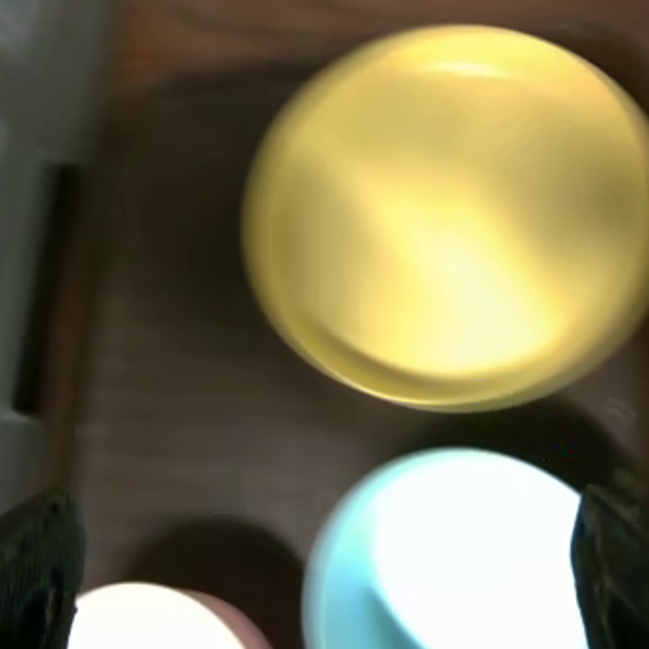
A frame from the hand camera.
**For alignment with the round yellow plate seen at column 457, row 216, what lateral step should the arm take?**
Probably 65 mm right.

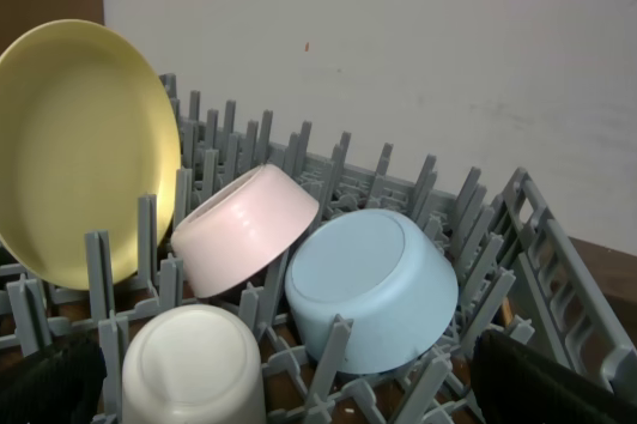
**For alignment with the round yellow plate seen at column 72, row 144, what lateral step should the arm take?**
Probably 148 mm left.

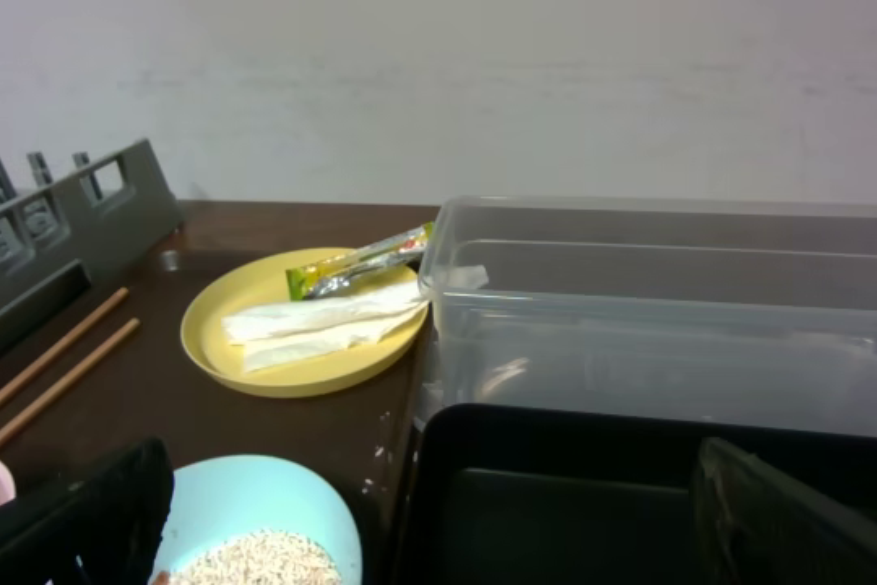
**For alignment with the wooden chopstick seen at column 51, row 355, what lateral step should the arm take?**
Probably 276 mm left.

